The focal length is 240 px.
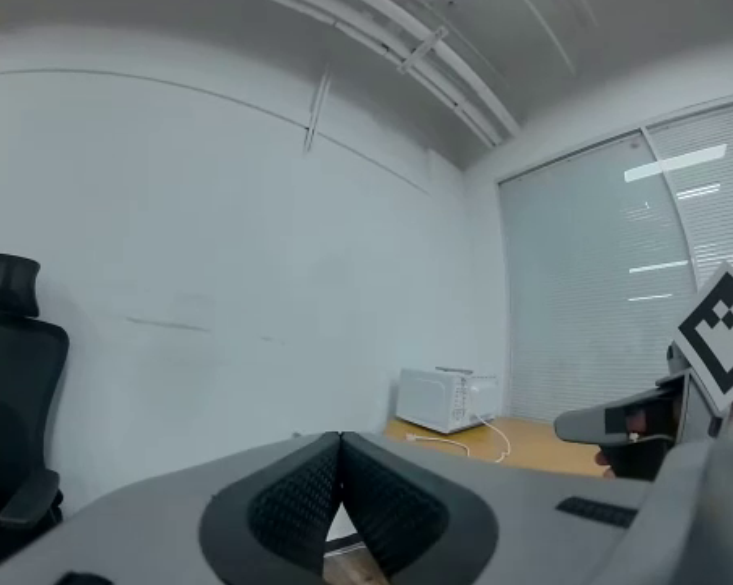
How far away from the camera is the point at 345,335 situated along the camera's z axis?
1.049 meters

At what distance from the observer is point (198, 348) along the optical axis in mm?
696

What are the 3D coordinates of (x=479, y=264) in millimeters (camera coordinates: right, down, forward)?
(818, -211, 1705)

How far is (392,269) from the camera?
50.47 inches

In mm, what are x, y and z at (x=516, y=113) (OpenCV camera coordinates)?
(1241, -1469, 1630)

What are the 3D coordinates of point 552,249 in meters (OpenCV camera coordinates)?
(1.123, -0.274, 1.305)

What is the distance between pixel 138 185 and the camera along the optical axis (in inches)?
25.04

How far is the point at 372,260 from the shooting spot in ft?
3.964

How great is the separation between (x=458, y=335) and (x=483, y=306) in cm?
27.8

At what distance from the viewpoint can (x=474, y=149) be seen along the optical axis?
191.8 cm

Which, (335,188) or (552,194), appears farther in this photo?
(552,194)

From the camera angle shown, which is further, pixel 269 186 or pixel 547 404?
pixel 547 404

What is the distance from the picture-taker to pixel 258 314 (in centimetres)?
84.2

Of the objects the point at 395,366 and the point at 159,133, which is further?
the point at 395,366

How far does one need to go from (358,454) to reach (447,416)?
0.950 metres

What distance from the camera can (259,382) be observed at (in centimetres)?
80.0

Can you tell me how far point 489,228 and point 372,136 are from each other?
1024 mm

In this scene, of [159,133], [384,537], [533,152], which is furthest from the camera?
[533,152]

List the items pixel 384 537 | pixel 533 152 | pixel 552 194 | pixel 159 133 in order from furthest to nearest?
pixel 533 152
pixel 552 194
pixel 159 133
pixel 384 537

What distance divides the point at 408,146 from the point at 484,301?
3.913 feet

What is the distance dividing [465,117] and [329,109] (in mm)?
972

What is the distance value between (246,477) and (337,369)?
98.3 cm

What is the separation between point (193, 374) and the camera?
67.1 cm
